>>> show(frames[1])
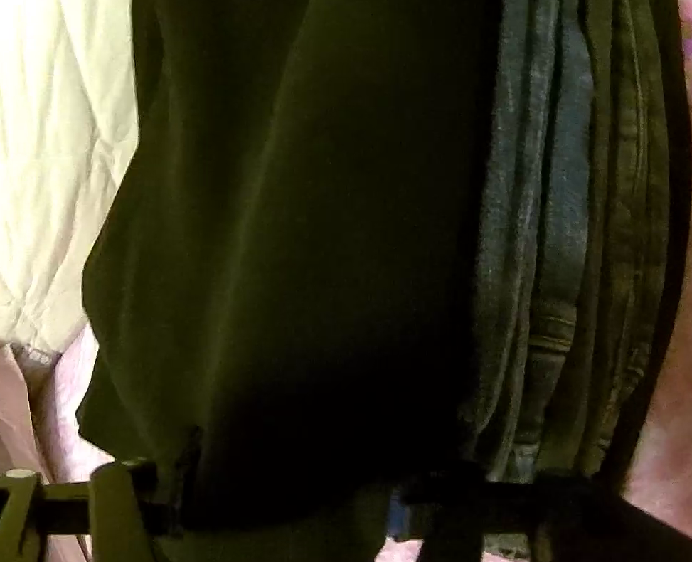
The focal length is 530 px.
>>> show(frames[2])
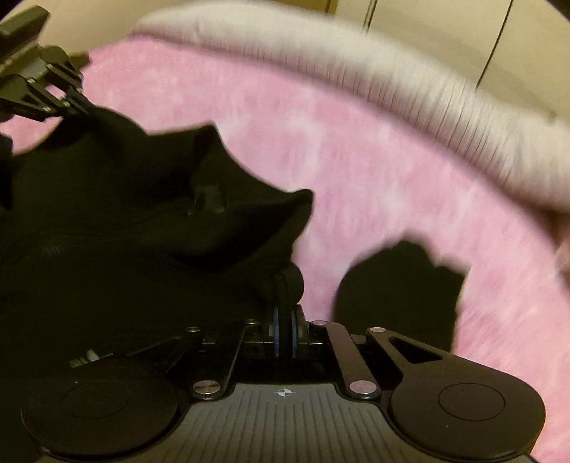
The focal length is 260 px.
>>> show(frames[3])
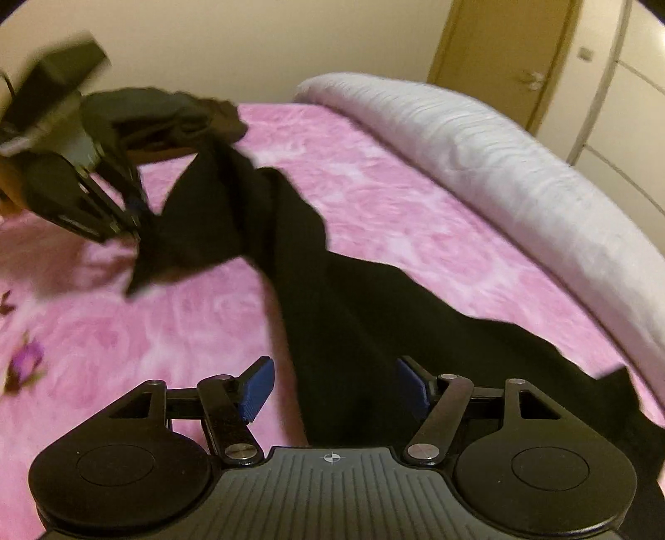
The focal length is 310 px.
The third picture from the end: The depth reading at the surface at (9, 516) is 2.7 inches.
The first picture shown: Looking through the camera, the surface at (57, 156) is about 18.5 inches away.
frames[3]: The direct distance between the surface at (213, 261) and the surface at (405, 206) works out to 11.8 inches.
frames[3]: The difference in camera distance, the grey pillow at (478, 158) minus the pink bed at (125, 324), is 11.0 inches.
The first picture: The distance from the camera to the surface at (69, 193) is 19.5 inches.
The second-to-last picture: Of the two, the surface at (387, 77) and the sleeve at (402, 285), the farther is the surface at (387, 77).
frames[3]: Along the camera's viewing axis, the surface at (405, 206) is 17.6 inches out.
